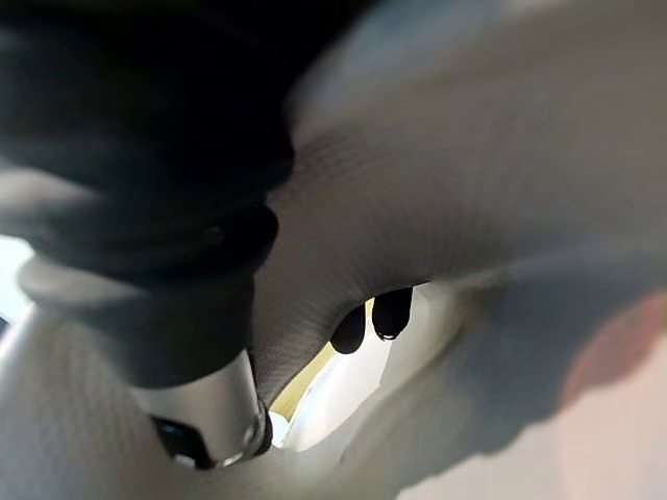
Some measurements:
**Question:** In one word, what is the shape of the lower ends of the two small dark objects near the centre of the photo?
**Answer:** Rounded

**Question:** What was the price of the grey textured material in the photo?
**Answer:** The photo cannot show that.

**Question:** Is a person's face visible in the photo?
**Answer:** No, no face is visible in the photo.

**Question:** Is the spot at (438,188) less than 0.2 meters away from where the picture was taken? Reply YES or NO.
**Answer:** YES

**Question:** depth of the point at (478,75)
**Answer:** 0.056 meters

